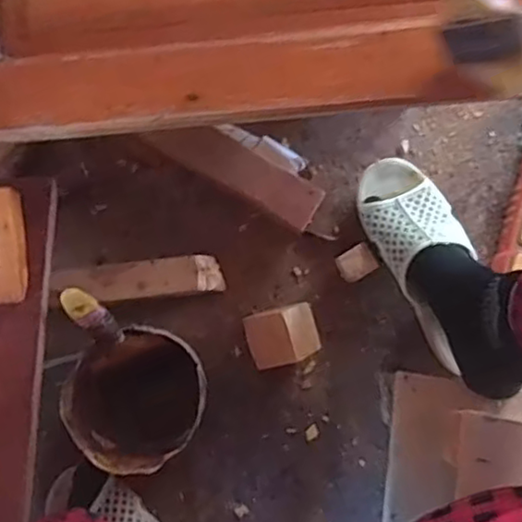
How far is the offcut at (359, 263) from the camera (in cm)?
64.2
